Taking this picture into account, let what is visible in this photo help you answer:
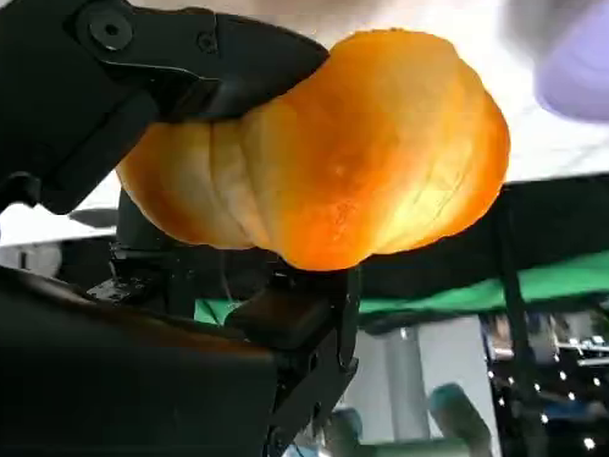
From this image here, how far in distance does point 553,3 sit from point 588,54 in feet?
0.10

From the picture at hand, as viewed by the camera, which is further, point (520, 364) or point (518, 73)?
point (520, 364)

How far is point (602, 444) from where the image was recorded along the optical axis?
4161 mm

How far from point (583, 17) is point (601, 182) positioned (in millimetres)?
700

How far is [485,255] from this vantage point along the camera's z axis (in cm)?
74.1

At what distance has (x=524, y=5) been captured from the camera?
0.607 ft

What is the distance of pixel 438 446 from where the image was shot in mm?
1145

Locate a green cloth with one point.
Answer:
[570,279]

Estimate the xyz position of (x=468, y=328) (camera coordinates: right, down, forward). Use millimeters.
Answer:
(578, 354, 1725)

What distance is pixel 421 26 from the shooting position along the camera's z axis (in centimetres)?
19.3

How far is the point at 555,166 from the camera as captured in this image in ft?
1.36

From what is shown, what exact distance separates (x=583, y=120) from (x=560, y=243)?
23.01 inches

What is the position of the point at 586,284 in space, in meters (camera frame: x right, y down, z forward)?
(0.471, 0.094, 0.822)

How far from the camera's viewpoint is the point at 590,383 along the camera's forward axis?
4.26 m

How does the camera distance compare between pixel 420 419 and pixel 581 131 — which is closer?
pixel 581 131

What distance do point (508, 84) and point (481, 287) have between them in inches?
21.79

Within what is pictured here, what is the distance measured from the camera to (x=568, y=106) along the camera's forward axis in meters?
0.22

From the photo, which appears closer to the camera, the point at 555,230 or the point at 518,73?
the point at 518,73

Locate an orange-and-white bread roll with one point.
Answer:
[326,170]
